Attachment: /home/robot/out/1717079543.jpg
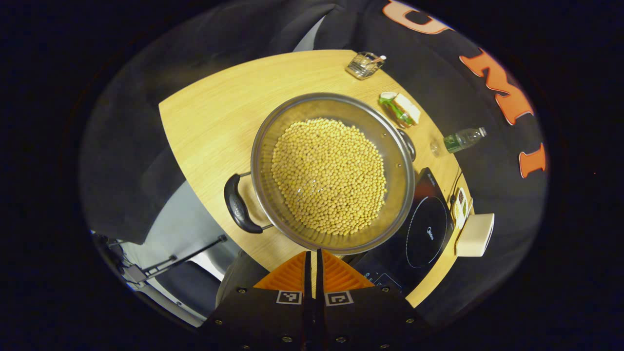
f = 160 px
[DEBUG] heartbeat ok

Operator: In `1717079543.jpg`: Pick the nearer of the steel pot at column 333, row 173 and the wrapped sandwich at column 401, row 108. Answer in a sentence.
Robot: The steel pot is nearer.
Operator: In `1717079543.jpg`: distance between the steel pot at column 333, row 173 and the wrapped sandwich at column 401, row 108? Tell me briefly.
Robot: About 11.3 inches, straight-line.
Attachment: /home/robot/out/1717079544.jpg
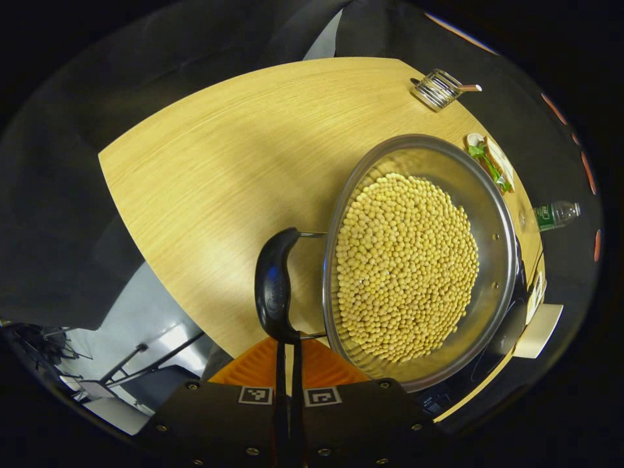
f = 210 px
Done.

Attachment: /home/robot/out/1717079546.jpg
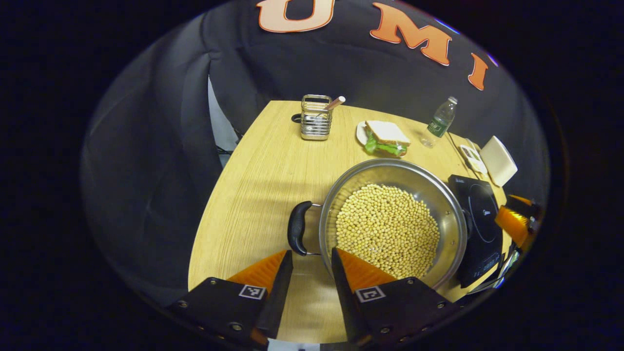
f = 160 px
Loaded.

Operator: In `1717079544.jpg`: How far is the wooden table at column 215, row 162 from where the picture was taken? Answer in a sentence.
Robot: The camera is 6.9 inches from the wooden table at column 215, row 162.
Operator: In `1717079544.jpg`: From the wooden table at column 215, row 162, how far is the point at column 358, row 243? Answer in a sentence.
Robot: It's about 6.4 inches.
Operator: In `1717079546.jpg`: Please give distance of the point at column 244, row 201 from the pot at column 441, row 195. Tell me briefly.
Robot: Somewhere around 15.2 inches.
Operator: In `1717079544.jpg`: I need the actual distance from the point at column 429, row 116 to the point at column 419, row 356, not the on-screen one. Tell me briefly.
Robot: Roughly 16.6 inches.
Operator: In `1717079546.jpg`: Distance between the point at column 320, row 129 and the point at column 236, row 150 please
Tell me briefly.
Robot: 9.1 inches
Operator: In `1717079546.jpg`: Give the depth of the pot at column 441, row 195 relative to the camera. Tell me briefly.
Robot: 9.0 inches or so.
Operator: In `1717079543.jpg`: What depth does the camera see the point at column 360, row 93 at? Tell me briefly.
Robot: 13.6 inches.
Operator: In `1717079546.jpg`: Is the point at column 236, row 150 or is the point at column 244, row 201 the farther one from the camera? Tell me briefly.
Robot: Probably the point at column 236, row 150.
